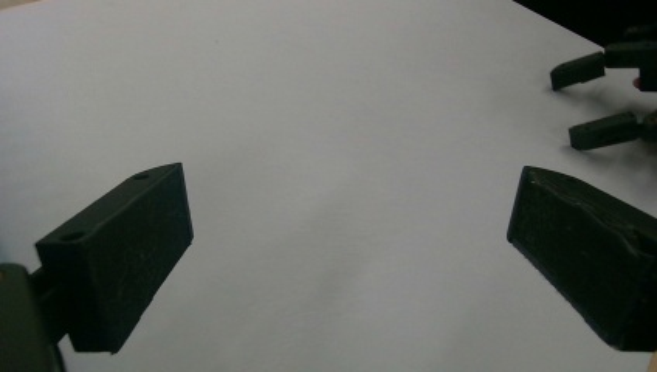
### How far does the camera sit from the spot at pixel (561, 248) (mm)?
Roughly 74 mm from the viewpoint.

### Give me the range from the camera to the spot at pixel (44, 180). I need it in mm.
199 mm.

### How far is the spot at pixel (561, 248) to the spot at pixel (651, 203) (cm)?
About 27.7 cm, straight-line.

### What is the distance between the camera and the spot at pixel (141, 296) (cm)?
7.2 cm, roughly.

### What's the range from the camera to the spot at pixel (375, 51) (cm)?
Roughly 32.7 cm from the viewpoint.

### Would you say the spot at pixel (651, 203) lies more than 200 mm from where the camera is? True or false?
True.

